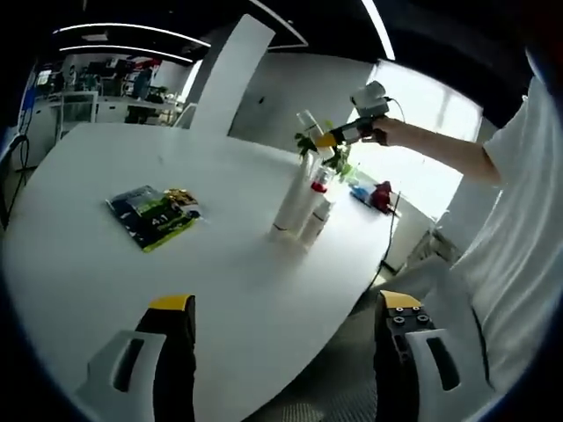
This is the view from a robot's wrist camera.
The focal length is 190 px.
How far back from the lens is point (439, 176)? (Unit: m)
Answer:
Roughly 1.72m.
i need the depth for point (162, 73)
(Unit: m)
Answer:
Roughly 3.44m.
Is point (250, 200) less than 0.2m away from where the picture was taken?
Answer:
No.
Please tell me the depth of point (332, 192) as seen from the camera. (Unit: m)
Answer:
Roughly 0.98m.
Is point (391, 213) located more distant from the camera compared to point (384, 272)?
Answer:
No.
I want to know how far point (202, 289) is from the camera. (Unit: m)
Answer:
Roughly 0.20m.
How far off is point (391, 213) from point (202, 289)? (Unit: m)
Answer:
Roughly 1.45m.
